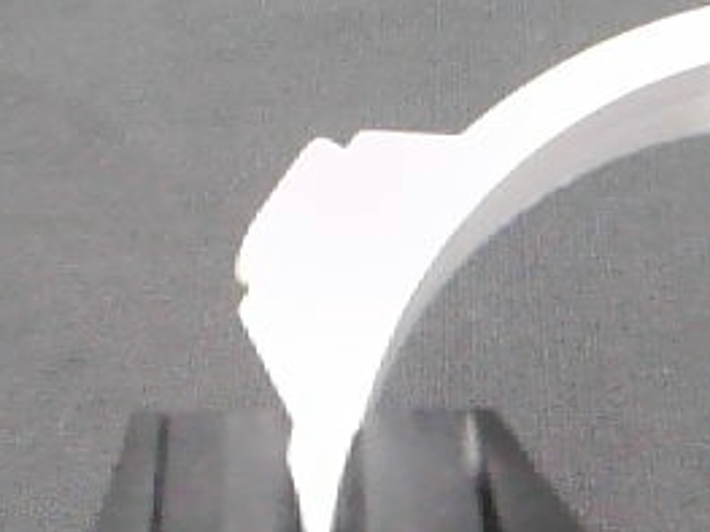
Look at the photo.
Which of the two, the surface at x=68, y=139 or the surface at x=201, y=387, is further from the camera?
The surface at x=68, y=139.
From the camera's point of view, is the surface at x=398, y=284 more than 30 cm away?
Nope.
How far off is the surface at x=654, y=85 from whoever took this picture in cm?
15.3 cm.
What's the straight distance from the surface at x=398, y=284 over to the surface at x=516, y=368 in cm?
32.3 cm.
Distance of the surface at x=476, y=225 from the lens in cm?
14.9 cm.
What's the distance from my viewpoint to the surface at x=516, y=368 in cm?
46.2 cm.
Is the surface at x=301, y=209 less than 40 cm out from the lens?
Yep.
